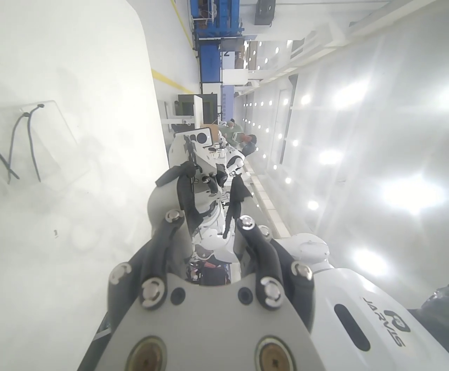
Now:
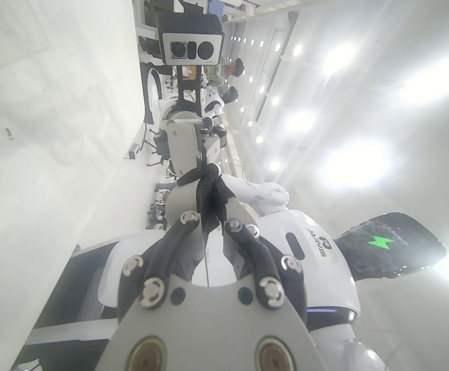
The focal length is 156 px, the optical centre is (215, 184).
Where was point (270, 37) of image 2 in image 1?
[277, 96]
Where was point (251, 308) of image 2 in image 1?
on the gripper
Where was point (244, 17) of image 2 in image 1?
[252, 89]
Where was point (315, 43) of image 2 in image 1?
[320, 90]
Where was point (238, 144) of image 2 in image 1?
[267, 188]
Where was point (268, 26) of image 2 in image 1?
[273, 90]
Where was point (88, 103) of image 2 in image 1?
[123, 191]
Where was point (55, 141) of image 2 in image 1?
[92, 229]
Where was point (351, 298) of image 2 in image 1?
out of view
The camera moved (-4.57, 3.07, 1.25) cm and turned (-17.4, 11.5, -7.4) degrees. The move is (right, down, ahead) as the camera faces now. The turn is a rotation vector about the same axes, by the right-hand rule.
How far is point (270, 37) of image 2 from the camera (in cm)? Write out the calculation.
In image 1: (277, 96)
Lens distortion: small
Corrected for the turn = (277, 96) rotated by (17.4, -11.5, 7.4) degrees = (269, 38)
Disparity in x = 269 - 270 = -1 px, too small to triangulate
Depth by eye ≈ 526.5 cm
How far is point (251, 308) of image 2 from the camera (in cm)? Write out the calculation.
In image 1: it moves with the camera, so can't triangulate
Depth by eye ≈ 5.6 cm
